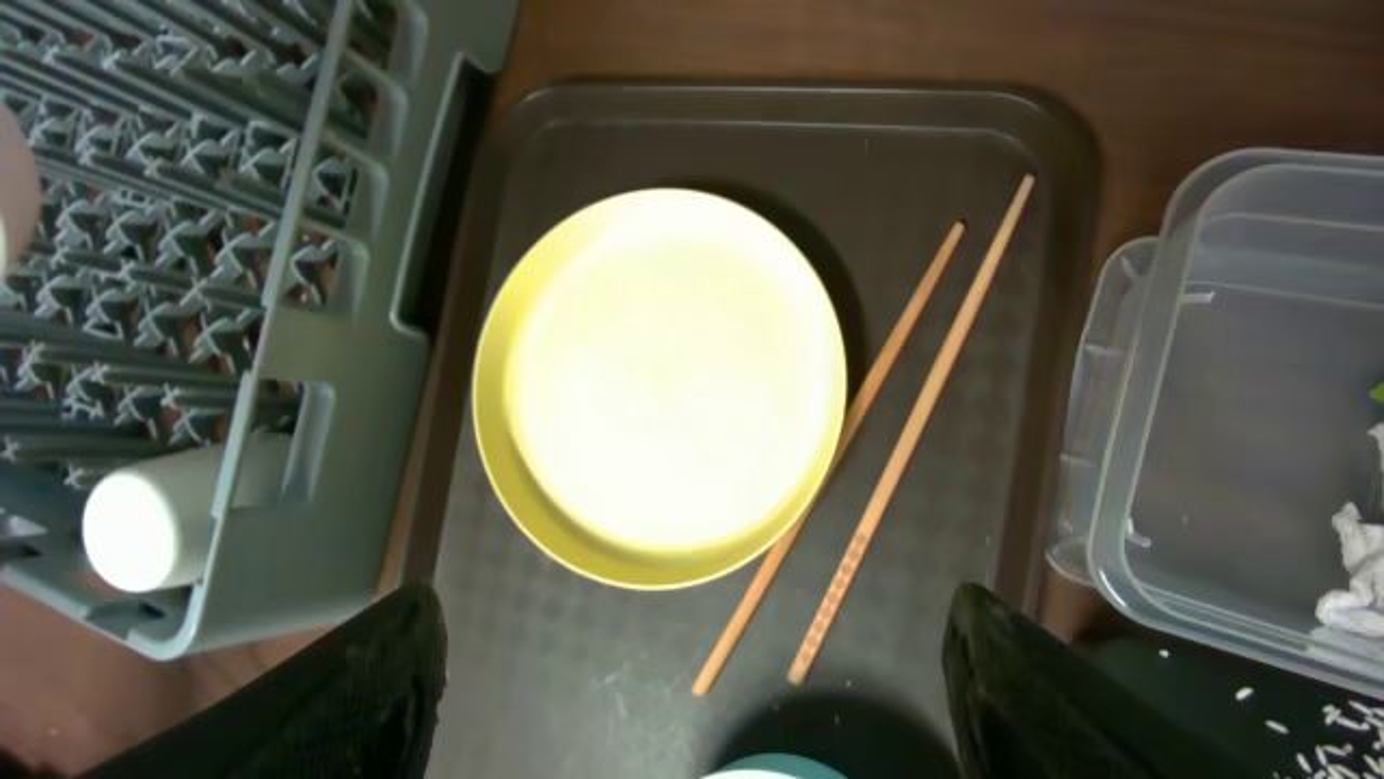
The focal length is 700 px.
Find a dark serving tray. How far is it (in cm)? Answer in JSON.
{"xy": [861, 165], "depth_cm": 32.1}
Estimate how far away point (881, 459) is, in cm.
30.6
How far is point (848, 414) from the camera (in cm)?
31.1
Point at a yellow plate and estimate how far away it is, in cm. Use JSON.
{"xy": [660, 381], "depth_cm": 34.1}
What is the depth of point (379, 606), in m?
0.085
